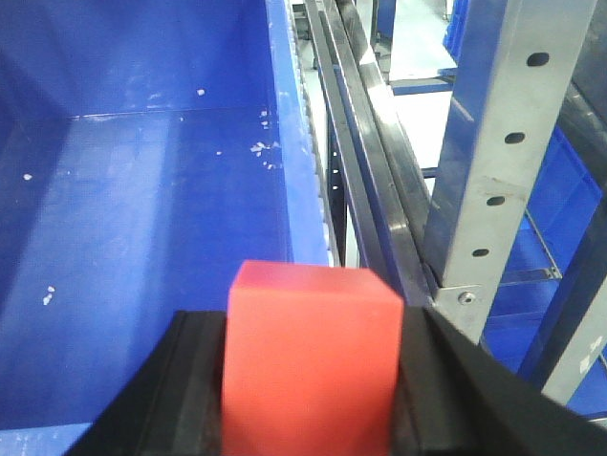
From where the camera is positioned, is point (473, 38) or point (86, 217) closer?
point (473, 38)

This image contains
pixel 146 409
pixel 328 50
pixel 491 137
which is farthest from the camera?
pixel 328 50

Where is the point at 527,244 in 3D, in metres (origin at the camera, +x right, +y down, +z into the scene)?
(0.479, 0.034, 1.020)

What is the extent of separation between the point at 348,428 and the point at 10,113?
613 mm

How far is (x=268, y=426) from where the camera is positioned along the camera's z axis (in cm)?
9.2

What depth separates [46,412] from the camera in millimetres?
362

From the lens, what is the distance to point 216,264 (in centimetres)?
44.4

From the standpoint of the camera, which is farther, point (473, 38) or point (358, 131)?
point (358, 131)

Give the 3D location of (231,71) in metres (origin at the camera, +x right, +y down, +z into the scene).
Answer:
(-0.086, -0.189, 0.563)

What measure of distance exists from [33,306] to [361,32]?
59.0cm

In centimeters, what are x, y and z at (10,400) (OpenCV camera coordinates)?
(-22.4, 13.1, 36.6)

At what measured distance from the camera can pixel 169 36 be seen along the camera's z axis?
524 mm

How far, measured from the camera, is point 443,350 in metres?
0.094

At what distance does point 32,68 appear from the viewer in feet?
1.741

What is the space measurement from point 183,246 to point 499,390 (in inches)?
16.12

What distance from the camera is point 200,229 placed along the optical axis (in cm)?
47.1

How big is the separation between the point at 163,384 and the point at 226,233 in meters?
0.390

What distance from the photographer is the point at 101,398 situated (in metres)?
0.368

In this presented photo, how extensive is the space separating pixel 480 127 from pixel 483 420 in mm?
228

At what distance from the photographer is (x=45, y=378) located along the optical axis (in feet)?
1.238

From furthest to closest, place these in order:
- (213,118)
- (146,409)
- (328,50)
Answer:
(328,50) > (213,118) > (146,409)

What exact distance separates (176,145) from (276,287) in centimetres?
49.5
